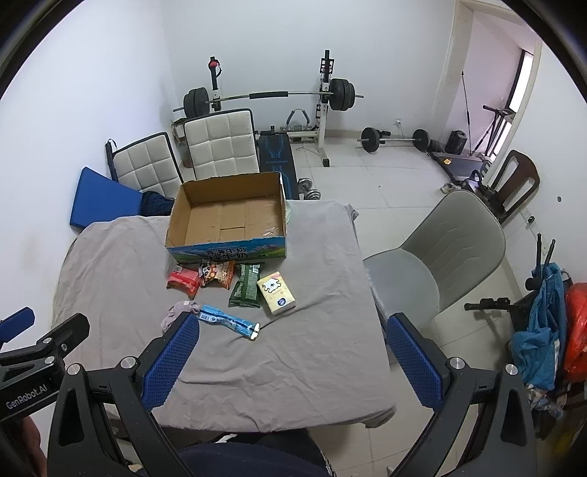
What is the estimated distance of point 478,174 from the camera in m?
1.613

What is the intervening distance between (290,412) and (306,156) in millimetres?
2126

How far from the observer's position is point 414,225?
163.8cm

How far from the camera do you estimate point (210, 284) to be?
1.934 feet

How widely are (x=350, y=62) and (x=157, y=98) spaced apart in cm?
179.7

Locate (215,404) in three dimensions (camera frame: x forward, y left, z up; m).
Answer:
(0.415, 0.176, -0.362)

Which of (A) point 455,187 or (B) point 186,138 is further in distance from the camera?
(A) point 455,187

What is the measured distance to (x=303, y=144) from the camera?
223.3 centimetres

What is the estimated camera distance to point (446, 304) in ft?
2.651

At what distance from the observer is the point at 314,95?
72.43 inches

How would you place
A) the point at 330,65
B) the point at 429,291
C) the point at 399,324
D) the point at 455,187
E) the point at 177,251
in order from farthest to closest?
1. the point at 455,187
2. the point at 330,65
3. the point at 429,291
4. the point at 177,251
5. the point at 399,324

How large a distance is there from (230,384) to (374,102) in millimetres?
2654

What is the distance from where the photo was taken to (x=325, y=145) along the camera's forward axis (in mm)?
2228

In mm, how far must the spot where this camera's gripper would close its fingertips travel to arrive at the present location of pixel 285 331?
428

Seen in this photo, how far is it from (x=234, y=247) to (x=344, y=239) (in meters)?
0.327

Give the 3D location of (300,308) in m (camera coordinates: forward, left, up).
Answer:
(0.555, -0.023, -0.150)

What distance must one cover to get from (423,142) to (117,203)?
303.4 centimetres

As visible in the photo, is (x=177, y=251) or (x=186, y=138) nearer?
(x=177, y=251)

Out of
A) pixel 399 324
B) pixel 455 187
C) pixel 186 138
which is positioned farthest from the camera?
pixel 455 187

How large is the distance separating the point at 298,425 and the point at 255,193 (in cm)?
68.7

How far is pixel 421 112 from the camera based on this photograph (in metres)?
2.028

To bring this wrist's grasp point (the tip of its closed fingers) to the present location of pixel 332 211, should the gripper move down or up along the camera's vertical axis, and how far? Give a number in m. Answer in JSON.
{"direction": "up", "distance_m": 0.159}

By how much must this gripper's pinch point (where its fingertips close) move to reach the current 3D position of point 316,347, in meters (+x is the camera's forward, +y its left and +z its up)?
(0.372, -0.058, -0.199)

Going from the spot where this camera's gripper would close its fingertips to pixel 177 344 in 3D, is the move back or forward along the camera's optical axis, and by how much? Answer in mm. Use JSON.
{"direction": "back", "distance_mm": 37}

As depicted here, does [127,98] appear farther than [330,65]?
No

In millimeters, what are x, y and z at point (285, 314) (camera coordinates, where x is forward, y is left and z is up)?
(548, 15, -163)

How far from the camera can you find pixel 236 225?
2.283 feet
